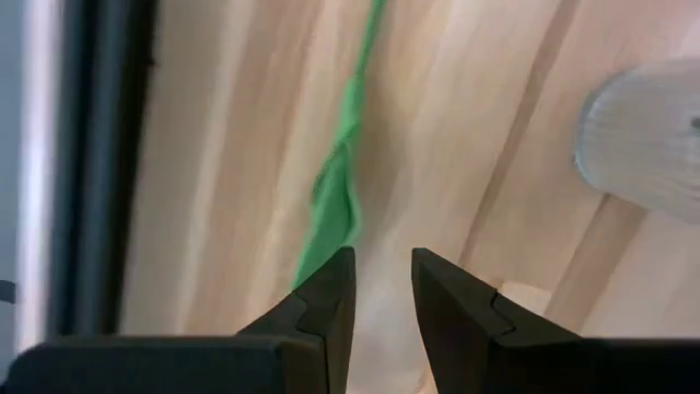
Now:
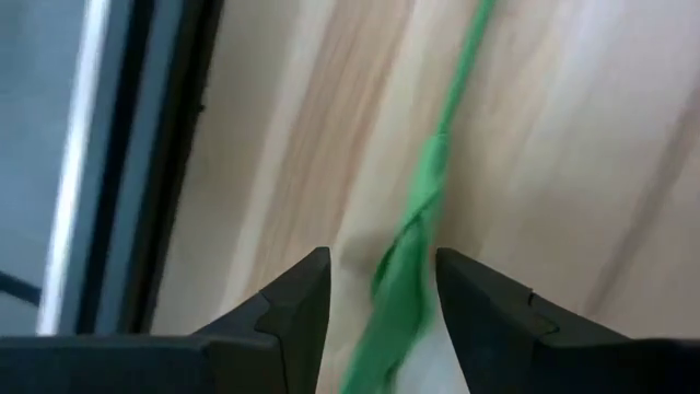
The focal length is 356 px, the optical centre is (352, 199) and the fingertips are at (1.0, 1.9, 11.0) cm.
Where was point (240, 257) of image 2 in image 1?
[201, 190]
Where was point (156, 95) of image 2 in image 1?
[116, 46]
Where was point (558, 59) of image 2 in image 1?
[447, 11]
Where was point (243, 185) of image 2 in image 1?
[198, 128]
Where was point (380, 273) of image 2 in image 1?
[317, 190]
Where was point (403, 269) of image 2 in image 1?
[334, 186]
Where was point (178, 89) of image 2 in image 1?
[135, 37]
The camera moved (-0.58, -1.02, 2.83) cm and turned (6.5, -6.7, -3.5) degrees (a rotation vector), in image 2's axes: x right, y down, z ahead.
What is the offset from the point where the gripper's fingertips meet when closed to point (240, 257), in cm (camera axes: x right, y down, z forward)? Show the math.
In image 1: (201, 190)
Lens distortion: small
With the camera's turn undone = (201, 190) rotated by (-6.5, 6.7, 3.5) degrees = (247, 222)
Shift in y = 222 - 257 = -35 px
Pixels from centre = 222 - 199 = 23 px
Depth = (focal length · move down - pixels from centre · move ahead) / shift = (356 · (-1.02) - 23 · 2.83) / (-35) = (-363.12 - 65.09) / (-35) = -428.21 / (-35) = 12.2 cm
Right of the camera = (x - centre x) · depth / focal length = (240 - 352) · 12.2 / 356 = -3.8 cm
Down from the camera = (y - centre y) · depth / focal length = (257 - 199) · 12.2 / 356 = 2.0 cm
From the fingertips = (right, down, depth) - fingertips = (-3.8, 2.0, 12.2) - (1.0, 1.9, 11.0) = (-4.8, 0.1, 1.2) cm
Would closing now pinch that exact spot? maybe
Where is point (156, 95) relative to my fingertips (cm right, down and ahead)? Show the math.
In image 1: (116, 46)
Lens distortion: small
With the camera's turn undone = (116, 46) rotated by (-6.5, 6.7, 3.5) degrees = (187, 88)
Shift in x = 187 - 156 = 31 px
Pixels from centre = 187 - 352 = -165 px
Depth = (focal length · move right - pixels from centre · move ahead) / shift = (356 · (-0.58) - (-165) · 2.83) / 31 = (-206.48 - (-466.95)) / 31 = 260.47 / 31 = 8.4 cm
Right of the camera = (x - centre x) · depth / focal length = (156 - 352) · 8.4 / 356 = -4.6 cm
Down from the camera = (y - centre y) · depth / focal length = (95 - 199) · 8.4 / 356 = -2.5 cm
From the fingertips = (right, down, depth) - fingertips = (-4.6, -2.5, 8.4) - (1.0, 1.9, 11.0) = (-5.6, -4.4, -2.6) cm
Would closing now pinch that exact spot? no
